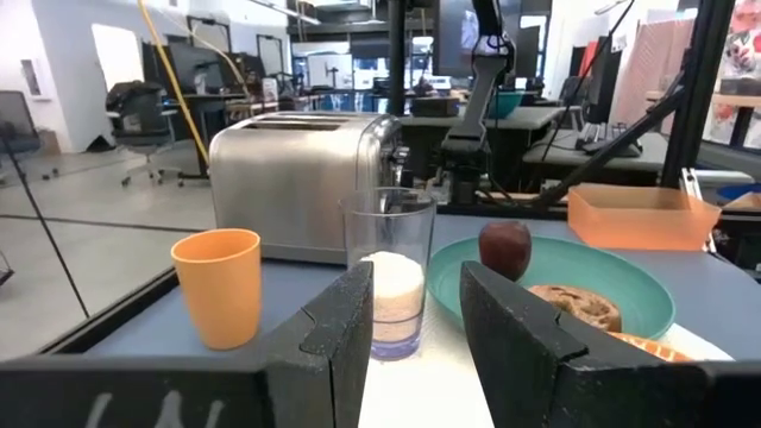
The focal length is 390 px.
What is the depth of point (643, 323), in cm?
39.0
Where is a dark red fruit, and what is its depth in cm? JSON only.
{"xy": [505, 237], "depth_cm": 46.1}
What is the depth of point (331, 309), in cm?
7.4
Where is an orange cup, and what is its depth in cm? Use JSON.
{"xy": [218, 304], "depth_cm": 36.2}
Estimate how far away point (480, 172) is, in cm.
75.2
